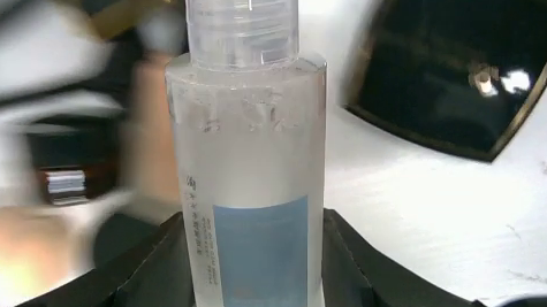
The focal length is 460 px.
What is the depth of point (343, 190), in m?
0.220
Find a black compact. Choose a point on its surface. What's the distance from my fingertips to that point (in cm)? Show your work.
Where the fingertips would meet: pixel (256, 220), depth: about 14.9 cm
Black compact: pixel (463, 48), depth: about 17.0 cm
Forward = object depth - fingertip depth = 17.0 - 14.9 = 2.1 cm
Right of the fingertips: about 7.7 cm
Down from the fingertips: about -6.2 cm
Distance = sqrt(forward^2 + right^2 + down^2) = sqrt(2.1^2 + 7.7^2 + (-6.2)^2) = 10.1 cm
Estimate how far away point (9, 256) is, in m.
0.241
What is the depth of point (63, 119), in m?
0.209
